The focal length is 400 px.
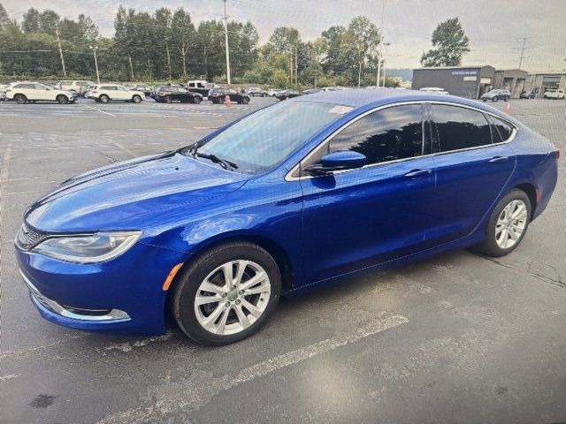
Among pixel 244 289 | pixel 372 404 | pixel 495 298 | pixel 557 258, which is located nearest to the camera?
pixel 372 404

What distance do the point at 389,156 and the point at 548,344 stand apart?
1.68 m

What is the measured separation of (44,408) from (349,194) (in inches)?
86.9

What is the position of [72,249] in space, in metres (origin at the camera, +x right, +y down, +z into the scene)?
(-1.18, 0.21, 2.24)

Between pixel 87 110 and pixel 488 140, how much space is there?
2360 centimetres

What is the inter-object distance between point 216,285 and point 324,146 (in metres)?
1.20

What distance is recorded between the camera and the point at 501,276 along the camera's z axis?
368cm

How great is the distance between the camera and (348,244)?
2.91 metres

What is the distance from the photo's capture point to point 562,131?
16891 millimetres

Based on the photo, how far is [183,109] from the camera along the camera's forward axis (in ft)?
86.8

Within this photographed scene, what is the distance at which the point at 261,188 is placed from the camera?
2.57 meters

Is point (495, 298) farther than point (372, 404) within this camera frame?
Yes

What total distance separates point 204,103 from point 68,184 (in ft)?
109

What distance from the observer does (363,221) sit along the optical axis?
2932 millimetres

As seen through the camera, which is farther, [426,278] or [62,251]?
[426,278]

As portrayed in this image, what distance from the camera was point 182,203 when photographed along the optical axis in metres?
2.39

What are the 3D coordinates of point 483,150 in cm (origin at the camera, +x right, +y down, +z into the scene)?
(182, -56, 362)

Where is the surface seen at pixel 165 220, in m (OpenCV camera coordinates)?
(-0.67, 0.05, 2.27)

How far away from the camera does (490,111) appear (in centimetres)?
384

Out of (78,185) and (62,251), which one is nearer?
(62,251)

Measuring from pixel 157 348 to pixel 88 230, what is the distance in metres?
0.91

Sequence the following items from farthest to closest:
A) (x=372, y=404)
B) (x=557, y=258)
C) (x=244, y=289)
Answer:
(x=557, y=258)
(x=244, y=289)
(x=372, y=404)

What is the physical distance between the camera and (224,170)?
287 centimetres
